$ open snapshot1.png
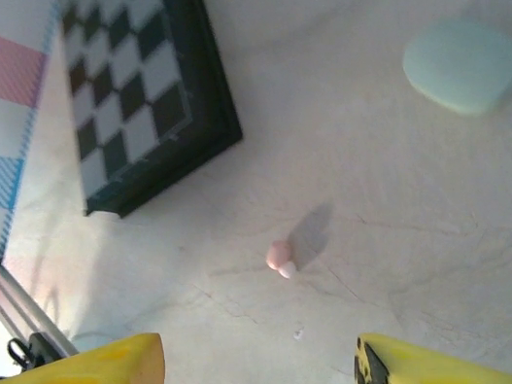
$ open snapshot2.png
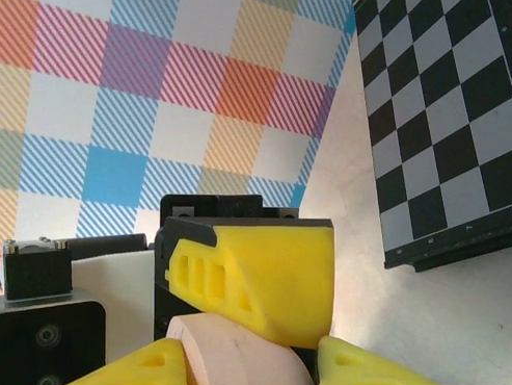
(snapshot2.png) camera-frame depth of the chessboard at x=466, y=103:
0.352 meters
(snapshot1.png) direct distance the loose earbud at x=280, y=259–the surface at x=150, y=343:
0.193 meters
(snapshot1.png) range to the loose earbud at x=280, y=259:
0.270 meters
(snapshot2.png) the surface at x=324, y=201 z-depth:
0.611 meters
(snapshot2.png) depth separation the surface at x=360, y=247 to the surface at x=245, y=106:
0.140 meters
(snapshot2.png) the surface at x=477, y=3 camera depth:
0.359 meters
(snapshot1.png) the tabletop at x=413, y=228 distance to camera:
0.230 meters
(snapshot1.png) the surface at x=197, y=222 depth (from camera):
0.340 meters
